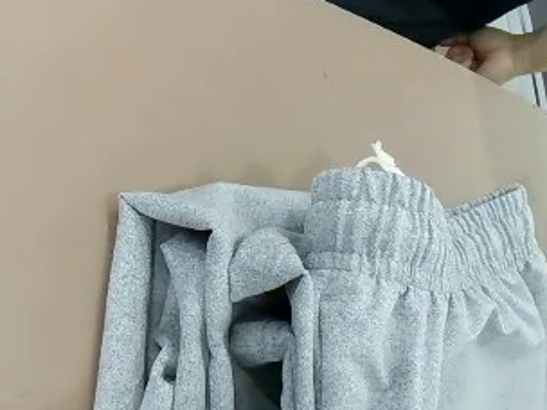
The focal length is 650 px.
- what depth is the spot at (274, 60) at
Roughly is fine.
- I'd say 31 cm.
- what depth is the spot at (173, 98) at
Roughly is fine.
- I'd say 26 cm.
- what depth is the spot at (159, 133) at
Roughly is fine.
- I'd say 26 cm.
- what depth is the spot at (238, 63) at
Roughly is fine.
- I'd say 30 cm.
